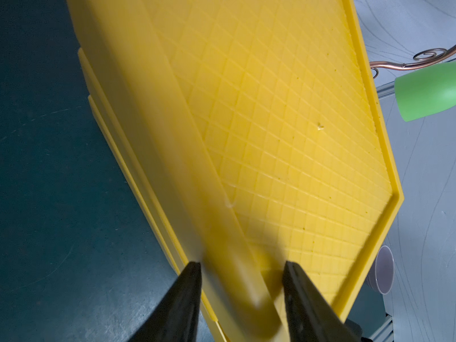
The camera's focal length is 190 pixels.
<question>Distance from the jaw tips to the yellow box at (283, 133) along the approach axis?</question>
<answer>about 3.4 cm</answer>
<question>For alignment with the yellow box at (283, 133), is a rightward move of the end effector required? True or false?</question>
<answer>true</answer>
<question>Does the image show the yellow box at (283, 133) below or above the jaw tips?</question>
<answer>above</answer>
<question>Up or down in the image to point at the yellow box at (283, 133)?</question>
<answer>up</answer>
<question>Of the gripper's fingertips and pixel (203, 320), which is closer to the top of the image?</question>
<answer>the gripper's fingertips</answer>
